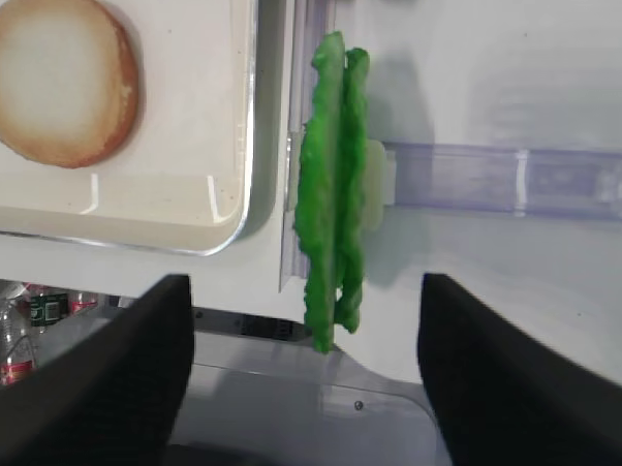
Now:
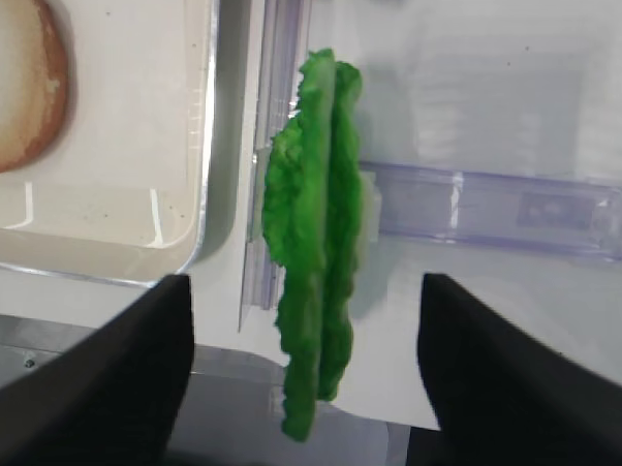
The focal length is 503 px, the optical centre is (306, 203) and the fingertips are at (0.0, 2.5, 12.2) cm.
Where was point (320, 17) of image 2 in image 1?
[344, 21]
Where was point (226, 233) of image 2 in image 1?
[270, 209]
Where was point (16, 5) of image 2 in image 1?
[98, 28]
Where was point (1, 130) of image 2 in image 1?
[86, 129]
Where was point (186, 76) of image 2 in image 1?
[232, 79]
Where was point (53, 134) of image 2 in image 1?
[126, 132]
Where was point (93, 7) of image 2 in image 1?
[158, 26]
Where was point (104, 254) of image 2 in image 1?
[167, 231]
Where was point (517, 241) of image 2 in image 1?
[528, 208]
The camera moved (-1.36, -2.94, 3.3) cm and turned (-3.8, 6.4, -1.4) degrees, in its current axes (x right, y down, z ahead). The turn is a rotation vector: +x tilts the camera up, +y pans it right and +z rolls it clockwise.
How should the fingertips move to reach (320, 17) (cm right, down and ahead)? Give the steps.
In image 1: (344, 21)
Lens distortion: small
With the camera's turn undone = (344, 21) rotated by (3.8, -6.4, 1.4) degrees = (293, -17)
Shift in y = -17 - 17 = -34 px
Pixels from centre = -17 - 203 = -220 px
Depth = (focal length × move down - pixels from centre × move ahead) / shift = (503 × (-2.94) - (-220) × 3.3) / (-34) = (-1478.82 - (-726)) / (-34) = -752.82 / (-34) = 22.1 cm
Right of the camera = (x - centre x) × depth / focal length = (320 - 306) × 22.1 / 503 = 0.6 cm
Down from the camera = (y - centre y) × depth / focal length = (17 - 203) × 22.1 / 503 = -8.2 cm
Offset = (right, down, depth) - fingertips = (0.6, -8.2, 22.1) - (0.0, 2.5, 12.2) = (0.6, -10.7, 9.9) cm
Between the fingers? no
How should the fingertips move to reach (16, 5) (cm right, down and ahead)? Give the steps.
In image 1: (98, 28)
Lens distortion: small
With the camera's turn undone = (98, 28) rotated by (3.8, -6.4, 1.4) degrees = (27, -28)
Shift in y = -28 - 5 = -33 px
Pixels from centre = -28 - 203 = -231 px
Depth = (focal length × move down - pixels from centre × move ahead) / shift = (503 × (-2.94) - (-231) × 3.3) / (-33) = (-1478.82 - (-762.3)) / (-33) = -716.52 / (-33) = 21.7 cm
Right of the camera = (x - centre x) × depth / focal length = (16 - 306) × 21.7 / 503 = -12.5 cm
Down from the camera = (y - centre y) × depth / focal length = (5 - 203) × 21.7 / 503 = -8.5 cm
Offset = (right, down, depth) - fingertips = (-12.5, -8.5, 21.7) - (0.0, 2.5, 12.2) = (-12.5, -11.0, 9.5) cm
Between the fingers? no
